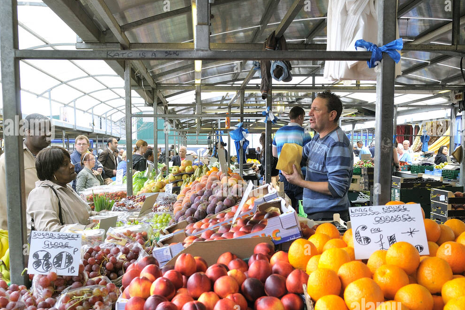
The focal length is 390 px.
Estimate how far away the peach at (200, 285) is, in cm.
154.8
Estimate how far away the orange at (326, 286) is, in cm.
146.9
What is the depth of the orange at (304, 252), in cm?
177.1
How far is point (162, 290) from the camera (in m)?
1.517
